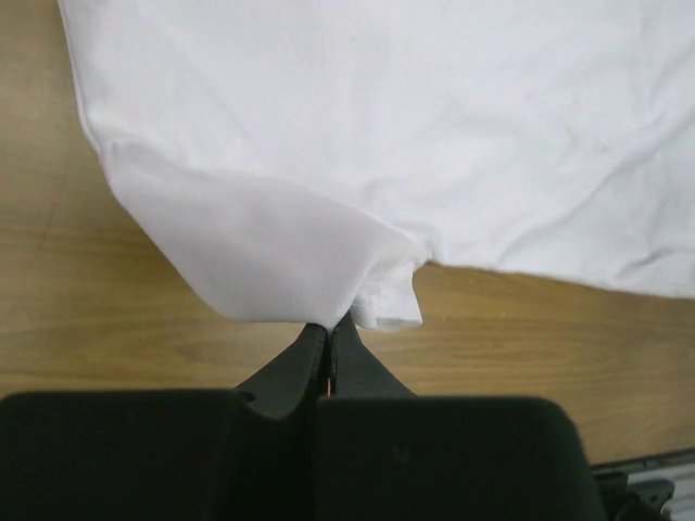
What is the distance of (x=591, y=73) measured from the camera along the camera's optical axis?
32.4 centimetres

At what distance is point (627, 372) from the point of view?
42.2 centimetres

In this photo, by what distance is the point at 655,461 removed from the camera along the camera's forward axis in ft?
1.573

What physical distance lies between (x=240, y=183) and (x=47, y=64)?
9.2 cm

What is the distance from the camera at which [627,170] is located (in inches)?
14.25

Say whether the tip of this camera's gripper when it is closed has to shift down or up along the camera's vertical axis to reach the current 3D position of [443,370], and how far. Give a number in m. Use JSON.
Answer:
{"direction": "down", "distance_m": 0.057}

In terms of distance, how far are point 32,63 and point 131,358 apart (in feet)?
0.451

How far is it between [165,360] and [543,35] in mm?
322

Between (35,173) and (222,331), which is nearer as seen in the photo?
(35,173)

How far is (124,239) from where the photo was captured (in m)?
0.201

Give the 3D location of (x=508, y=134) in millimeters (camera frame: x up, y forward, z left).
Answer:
(91, 293, -110)

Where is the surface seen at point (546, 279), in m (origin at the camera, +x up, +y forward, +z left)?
(-0.011, 0.343, -0.159)

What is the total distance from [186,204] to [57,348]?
0.091 meters

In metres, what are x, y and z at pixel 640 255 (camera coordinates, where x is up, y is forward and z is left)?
(0.009, 0.388, -0.267)

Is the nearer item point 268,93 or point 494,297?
point 268,93

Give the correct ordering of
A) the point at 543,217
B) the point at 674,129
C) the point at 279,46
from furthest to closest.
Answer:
the point at 674,129 → the point at 543,217 → the point at 279,46

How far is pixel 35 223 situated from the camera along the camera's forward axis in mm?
184

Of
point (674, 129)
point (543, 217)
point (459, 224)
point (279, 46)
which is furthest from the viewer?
point (674, 129)

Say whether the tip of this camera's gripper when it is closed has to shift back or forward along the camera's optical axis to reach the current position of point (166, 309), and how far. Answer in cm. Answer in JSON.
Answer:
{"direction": "forward", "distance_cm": 6.6}

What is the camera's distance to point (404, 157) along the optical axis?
0.259m

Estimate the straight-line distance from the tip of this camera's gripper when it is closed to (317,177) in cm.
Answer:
10.8

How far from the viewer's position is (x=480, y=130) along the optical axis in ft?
0.925

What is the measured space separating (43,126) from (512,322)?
1.042ft

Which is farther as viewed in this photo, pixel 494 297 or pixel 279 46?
pixel 494 297

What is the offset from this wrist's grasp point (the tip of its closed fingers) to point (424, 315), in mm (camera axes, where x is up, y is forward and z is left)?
(-15, 142, -57)

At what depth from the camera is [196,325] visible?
0.223 metres

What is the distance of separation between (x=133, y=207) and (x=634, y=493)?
55.9 centimetres
